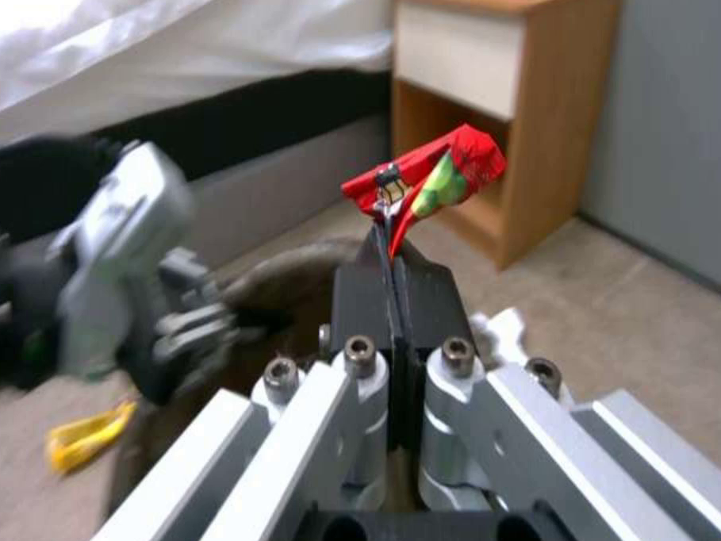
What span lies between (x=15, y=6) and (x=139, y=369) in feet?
2.13

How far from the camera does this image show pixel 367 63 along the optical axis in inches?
38.48

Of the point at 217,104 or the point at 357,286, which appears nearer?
the point at 357,286

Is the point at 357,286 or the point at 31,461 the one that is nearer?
the point at 357,286

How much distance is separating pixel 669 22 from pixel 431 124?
1.842ft

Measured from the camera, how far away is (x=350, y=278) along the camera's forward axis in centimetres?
12.2

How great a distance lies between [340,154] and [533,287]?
1.874 ft

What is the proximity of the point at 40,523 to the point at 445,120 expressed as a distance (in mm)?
1145

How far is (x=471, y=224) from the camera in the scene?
94.8 centimetres

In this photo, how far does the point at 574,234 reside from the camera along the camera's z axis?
982mm

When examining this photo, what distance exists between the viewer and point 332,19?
0.91 meters

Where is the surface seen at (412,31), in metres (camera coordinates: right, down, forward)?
(0.122, -0.426, 0.912)

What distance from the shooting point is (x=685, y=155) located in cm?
79.7

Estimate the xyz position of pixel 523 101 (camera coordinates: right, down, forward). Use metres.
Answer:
(0.312, -0.243, 0.740)

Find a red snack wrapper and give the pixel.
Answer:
(427, 178)

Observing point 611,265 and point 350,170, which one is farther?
point 350,170

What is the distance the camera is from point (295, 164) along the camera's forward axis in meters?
1.01

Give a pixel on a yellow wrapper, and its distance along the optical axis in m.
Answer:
(86, 443), 0.643 m

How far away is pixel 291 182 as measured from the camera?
40.41 inches
